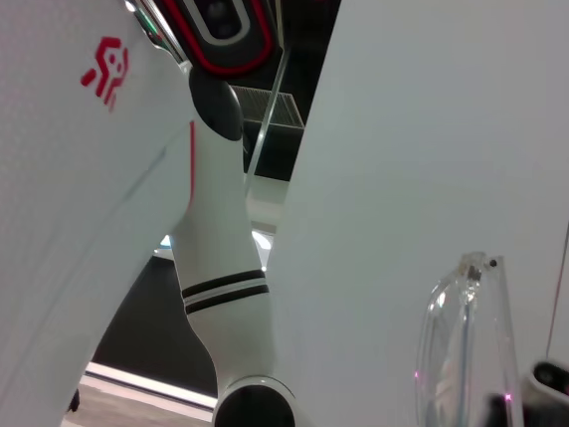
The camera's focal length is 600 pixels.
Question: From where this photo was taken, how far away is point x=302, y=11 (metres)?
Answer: 3.285

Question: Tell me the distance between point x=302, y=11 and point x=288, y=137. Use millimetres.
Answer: 821

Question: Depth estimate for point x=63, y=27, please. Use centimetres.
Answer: 22.9

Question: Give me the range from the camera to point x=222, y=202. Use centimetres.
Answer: 45.5

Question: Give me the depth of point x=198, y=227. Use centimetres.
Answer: 45.2

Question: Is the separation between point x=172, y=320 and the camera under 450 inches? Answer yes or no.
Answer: yes

